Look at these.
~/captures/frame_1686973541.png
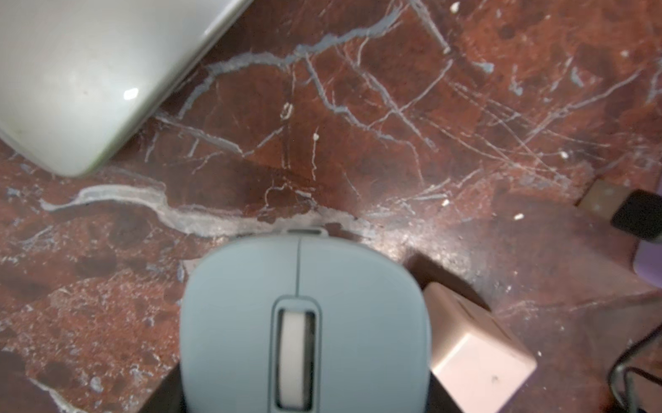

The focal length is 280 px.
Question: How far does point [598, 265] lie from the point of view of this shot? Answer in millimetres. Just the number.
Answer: 134

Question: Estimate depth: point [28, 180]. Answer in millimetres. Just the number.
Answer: 91

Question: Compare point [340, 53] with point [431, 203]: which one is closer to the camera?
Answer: point [340, 53]

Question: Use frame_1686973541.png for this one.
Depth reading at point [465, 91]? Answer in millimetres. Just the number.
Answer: 101

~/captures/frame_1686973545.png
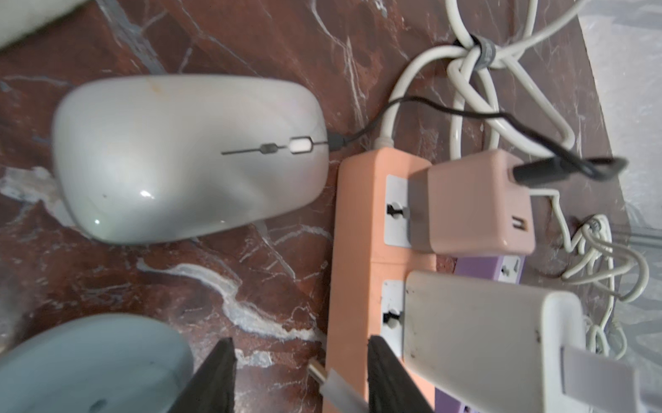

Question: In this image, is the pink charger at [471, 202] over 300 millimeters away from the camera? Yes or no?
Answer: No.

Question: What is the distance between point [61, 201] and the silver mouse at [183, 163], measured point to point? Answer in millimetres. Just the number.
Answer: 46

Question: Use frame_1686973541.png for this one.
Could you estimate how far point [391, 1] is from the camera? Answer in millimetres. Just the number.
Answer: 88

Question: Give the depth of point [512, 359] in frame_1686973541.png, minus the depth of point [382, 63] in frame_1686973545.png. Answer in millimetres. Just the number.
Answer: -74

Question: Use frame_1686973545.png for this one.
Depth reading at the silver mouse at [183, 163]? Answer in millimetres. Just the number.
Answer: 94

